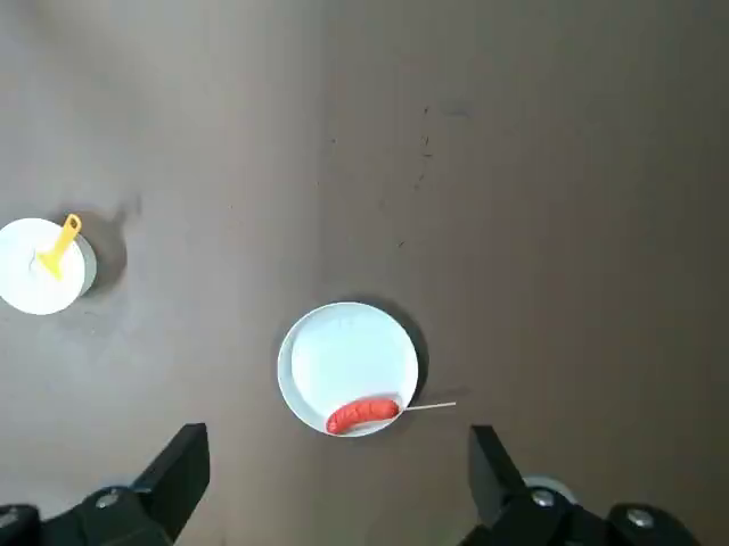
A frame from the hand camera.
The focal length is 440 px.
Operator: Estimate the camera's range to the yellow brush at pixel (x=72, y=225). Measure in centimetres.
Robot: roughly 51.7 centimetres
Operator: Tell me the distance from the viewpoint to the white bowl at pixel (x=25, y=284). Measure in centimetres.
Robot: roughly 56.0 centimetres
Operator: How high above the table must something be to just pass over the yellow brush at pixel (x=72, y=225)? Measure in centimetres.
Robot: roughly 6.6 centimetres
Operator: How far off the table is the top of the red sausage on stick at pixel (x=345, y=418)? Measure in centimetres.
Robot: roughly 3.0 centimetres
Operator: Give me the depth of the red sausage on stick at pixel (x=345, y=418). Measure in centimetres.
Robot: roughly 57.3 centimetres
